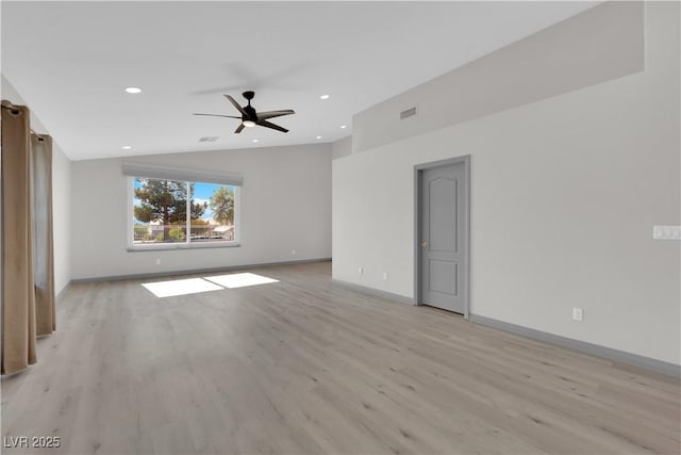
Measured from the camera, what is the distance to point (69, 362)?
122 inches

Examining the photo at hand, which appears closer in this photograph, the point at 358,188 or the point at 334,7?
the point at 334,7

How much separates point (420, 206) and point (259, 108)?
299cm

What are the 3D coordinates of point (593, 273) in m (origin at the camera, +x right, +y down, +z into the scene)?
(2.50, 0.45, 3.31)

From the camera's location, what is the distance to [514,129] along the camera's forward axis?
394 cm

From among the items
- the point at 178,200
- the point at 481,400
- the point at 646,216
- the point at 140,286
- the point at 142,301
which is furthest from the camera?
the point at 178,200

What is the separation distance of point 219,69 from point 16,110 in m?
1.79

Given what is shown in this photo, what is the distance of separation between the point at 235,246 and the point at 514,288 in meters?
7.07

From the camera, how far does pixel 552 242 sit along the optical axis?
11.9 ft

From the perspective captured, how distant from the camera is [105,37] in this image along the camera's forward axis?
2.61 m

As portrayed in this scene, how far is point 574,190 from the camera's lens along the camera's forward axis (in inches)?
136

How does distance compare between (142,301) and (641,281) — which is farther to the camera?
(142,301)

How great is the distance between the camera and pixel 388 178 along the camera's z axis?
5699 mm

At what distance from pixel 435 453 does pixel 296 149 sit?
937 centimetres

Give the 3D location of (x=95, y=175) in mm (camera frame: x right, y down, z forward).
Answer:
(-5226, -1111, 7145)

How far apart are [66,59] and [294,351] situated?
3287 millimetres

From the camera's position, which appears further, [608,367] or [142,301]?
[142,301]

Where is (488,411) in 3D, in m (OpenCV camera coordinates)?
(1.01, 1.25, 2.28)

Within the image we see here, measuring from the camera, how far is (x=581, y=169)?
340 centimetres

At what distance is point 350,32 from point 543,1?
6.38 feet

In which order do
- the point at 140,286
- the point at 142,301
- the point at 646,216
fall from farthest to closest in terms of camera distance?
1. the point at 140,286
2. the point at 142,301
3. the point at 646,216

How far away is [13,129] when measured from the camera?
2854 mm

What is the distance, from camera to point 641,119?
9.91 feet
